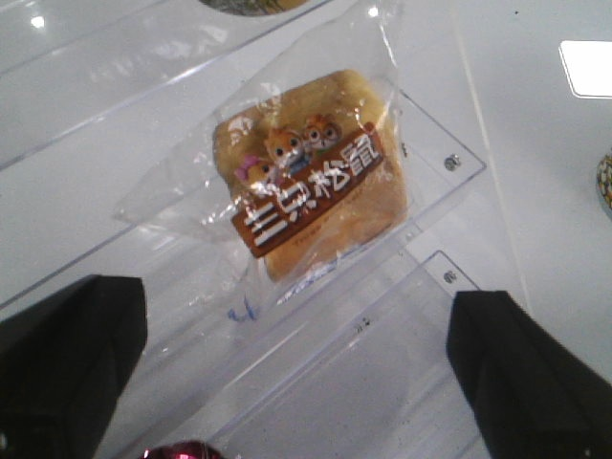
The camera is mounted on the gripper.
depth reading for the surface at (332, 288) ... 13.0 inches
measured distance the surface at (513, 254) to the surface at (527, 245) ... 0.6 inches
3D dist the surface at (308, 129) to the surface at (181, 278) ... 7.8 inches
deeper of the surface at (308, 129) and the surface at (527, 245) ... the surface at (527, 245)
